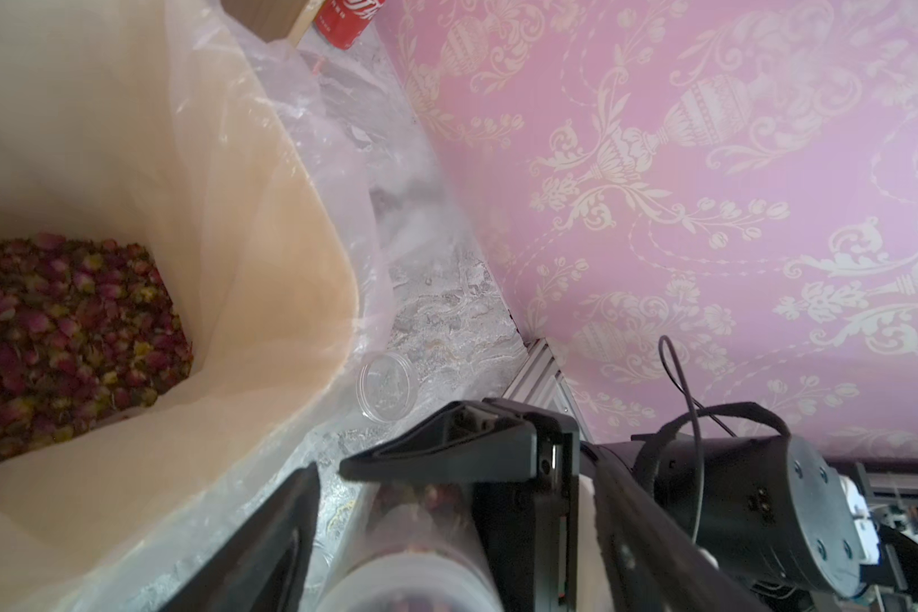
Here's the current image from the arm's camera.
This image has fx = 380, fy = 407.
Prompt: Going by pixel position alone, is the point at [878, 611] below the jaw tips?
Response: Yes.

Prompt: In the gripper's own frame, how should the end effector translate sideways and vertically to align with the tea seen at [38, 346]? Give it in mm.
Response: Move 289 millimeters left and 75 millimeters down.

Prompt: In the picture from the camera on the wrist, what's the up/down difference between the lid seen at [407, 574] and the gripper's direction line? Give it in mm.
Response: 15 millimeters down in the tool frame.

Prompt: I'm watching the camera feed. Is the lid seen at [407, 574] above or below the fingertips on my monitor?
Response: In the image, the lid seen at [407, 574] is below the fingertips.

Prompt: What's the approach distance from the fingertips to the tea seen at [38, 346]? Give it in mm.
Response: Approx. 148 millimeters.

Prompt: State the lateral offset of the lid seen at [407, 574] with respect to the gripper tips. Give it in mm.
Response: 12 millimeters left, approximately.

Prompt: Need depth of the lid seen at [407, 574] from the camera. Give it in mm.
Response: Roughly 91 millimeters.

